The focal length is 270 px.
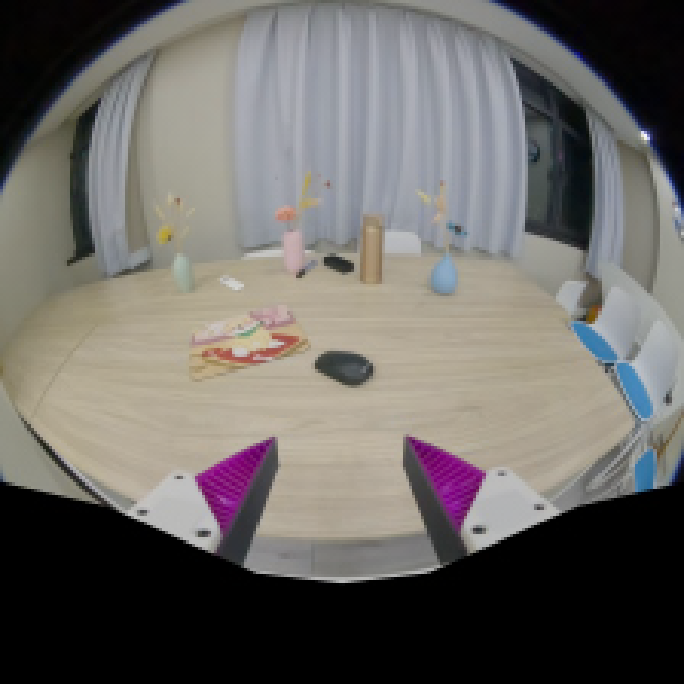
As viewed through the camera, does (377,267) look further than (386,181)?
No

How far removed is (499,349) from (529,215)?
1.618m

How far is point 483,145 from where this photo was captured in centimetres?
104.1

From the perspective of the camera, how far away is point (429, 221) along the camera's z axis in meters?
1.362

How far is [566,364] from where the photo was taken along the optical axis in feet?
1.638

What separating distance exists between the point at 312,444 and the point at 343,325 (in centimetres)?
31.8

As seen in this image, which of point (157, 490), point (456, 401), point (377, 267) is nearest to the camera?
point (157, 490)

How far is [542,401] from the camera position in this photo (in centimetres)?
41.4

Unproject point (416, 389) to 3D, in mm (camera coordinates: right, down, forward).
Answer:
(132, 85, 457)

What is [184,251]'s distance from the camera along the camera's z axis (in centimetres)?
137.6

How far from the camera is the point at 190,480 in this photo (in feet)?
0.293

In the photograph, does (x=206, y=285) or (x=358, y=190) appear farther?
(x=358, y=190)

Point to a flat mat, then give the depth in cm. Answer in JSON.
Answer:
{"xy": [251, 343], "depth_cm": 55.5}

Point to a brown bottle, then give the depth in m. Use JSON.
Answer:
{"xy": [374, 248], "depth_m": 0.744}

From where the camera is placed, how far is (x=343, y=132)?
3.273 feet

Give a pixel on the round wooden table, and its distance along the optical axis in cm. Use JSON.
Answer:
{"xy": [184, 413], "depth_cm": 39.1}

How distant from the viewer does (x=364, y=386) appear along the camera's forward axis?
18.19 inches

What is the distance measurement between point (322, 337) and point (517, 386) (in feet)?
1.416

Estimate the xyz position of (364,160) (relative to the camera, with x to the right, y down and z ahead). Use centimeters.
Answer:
(11.4, -91.7, 112.7)

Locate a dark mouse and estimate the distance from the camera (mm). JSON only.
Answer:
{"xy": [343, 367], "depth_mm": 463}

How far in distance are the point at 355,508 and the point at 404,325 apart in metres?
0.441
